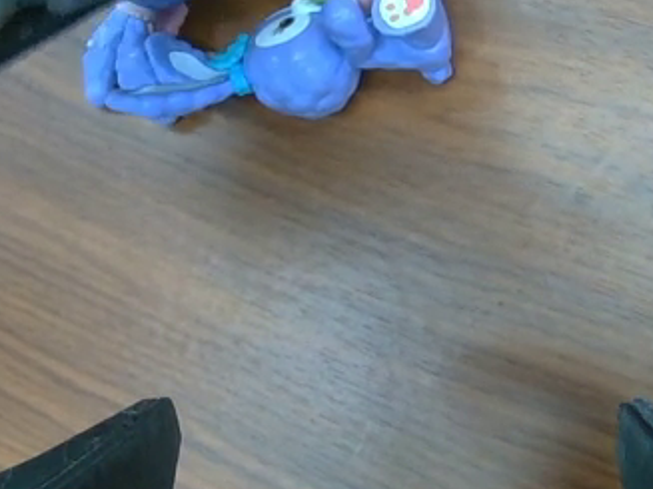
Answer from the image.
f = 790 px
Operator: In this image, which is closer: pixel (212, 208) or pixel (430, 362)?
Robot: pixel (430, 362)
Operator: How far away does pixel (618, 230) sit from the point where this was shot? A rough figure will do. Say it as you would aloud.
Robot: one hundred ninety-nine millimetres
Operator: Check if pixel (624, 146) is closer to camera than pixel (322, 134). Answer yes or no.
Robot: yes
Operator: Determine the distance from pixel (618, 230) to pixel (322, 134). A rough figure will do. Say it as you would aloud.
Robot: eighty-nine millimetres
